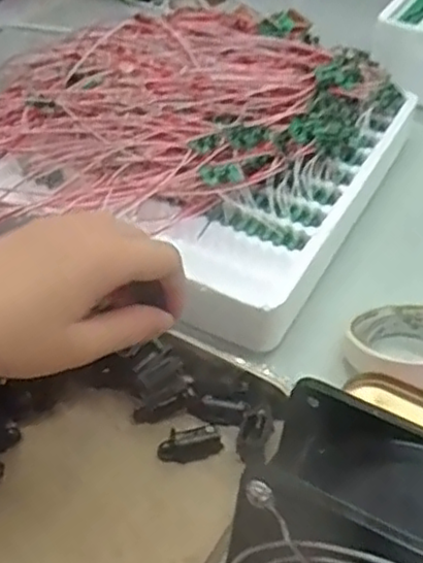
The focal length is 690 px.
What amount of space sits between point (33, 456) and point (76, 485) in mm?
30

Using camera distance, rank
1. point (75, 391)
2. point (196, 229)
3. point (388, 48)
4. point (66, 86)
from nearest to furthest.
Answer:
point (75, 391), point (196, 229), point (66, 86), point (388, 48)

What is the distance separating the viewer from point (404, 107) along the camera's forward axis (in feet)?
2.11

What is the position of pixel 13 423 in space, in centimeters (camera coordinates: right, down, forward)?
(-11.3, 8.1, 40.3)

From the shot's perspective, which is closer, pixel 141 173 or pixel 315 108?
pixel 141 173

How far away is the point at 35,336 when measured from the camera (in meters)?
0.30

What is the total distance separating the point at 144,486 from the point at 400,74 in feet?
1.61

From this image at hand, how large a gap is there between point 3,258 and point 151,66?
0.33m

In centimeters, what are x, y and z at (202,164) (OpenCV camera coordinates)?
(-0.6, -8.7, 51.6)

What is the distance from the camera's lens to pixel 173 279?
1.154 feet

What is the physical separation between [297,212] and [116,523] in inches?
10.40

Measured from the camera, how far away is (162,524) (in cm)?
36.6

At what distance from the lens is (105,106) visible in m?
0.54

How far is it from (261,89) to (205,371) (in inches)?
10.95

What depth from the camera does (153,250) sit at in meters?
0.33

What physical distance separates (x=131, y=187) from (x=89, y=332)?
20.0 cm

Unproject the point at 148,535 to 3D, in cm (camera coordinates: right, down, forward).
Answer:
(-3.3, 13.1, 36.2)

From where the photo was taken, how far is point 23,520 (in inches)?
14.29

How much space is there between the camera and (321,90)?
59.3cm

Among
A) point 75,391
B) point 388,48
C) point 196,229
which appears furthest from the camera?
point 388,48

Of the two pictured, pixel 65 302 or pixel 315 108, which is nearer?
pixel 65 302

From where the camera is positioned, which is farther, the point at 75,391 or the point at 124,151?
the point at 124,151

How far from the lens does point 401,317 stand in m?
0.47
